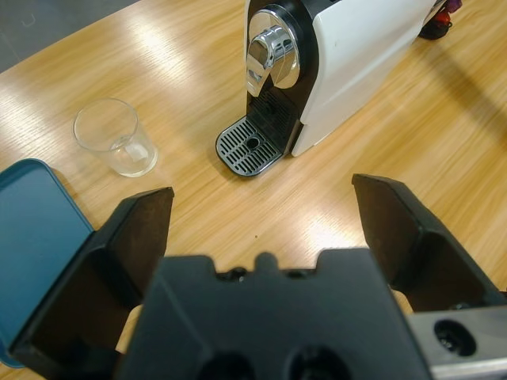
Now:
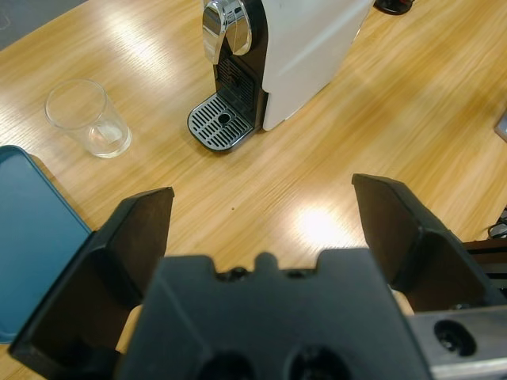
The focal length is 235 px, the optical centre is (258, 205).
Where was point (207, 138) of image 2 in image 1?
[234, 162]
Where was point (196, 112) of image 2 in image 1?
[225, 134]
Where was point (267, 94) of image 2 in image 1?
[303, 125]
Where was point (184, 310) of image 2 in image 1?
on the gripper
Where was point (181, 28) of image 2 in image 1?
[212, 45]
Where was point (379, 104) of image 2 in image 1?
[412, 133]
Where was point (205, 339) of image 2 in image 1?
on the gripper
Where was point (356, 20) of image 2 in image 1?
[400, 51]
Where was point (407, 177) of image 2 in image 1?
[440, 211]
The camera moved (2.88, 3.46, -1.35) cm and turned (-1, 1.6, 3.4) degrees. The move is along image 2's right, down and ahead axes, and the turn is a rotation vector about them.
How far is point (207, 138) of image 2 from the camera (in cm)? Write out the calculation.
In image 1: (234, 162)
Lens distortion: small
Corrected for the turn = (234, 162) rotated by (1, -1.6, -3.4) degrees = (225, 159)
Disparity in y = 159 - 138 = 21 px
Pixels from centre = 159 - 205 = -46 px
Depth = (focal length · move down - pixels from centre · move ahead) / disparity = (235 · 3.46 - (-46) · (-1.35)) / 21 = (813.1 - 62.1) / 21 = 751 / 21 = 35.8 cm
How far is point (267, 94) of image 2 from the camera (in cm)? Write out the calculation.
In image 1: (303, 125)
Lens distortion: small
Corrected for the turn = (303, 125) rotated by (1, -1.6, -3.4) degrees = (292, 118)
Disparity in x = 292 - 267 = 25 px
Pixels from centre = 292 - 258 = 34 px
Depth = (focal length · move right - pixels from centre · move ahead) / disparity = (235 · 2.88 - 34 · (-1.35)) / 25 = (676.8 - (-45.9)) / 25 = 722.7 / 25 = 28.9 cm
